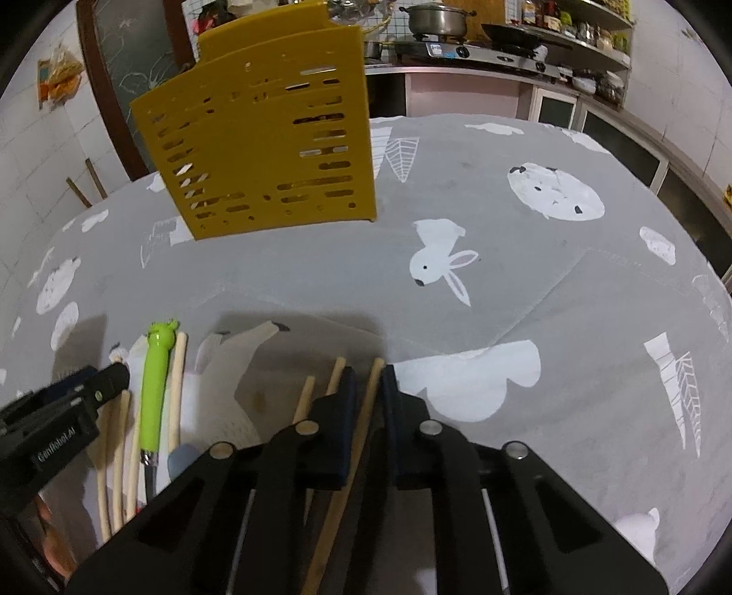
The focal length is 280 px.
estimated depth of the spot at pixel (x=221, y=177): 0.16 meters
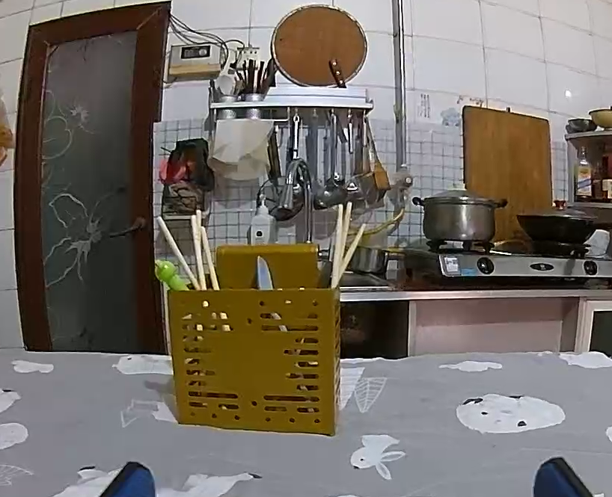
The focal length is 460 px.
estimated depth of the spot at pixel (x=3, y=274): 1.65 meters
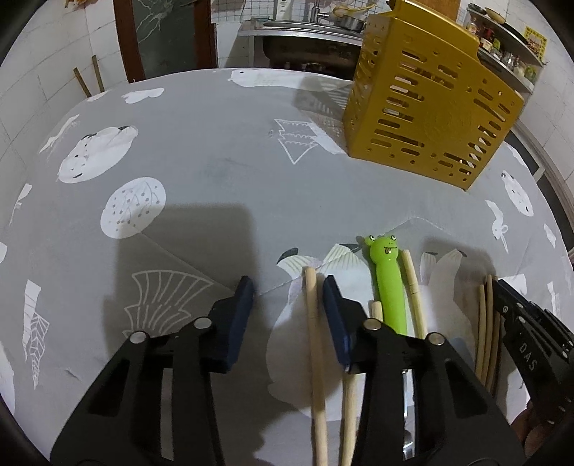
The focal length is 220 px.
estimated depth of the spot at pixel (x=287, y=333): 0.11 meters
